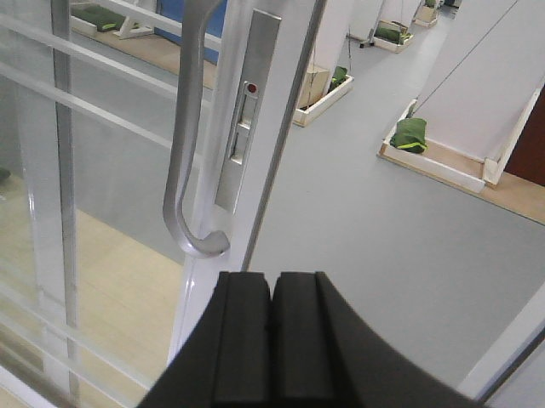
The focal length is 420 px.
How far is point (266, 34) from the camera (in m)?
0.358
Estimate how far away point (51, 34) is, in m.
0.481
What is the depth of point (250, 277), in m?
0.109
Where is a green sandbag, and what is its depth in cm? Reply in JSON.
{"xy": [410, 136], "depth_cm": 255.3}
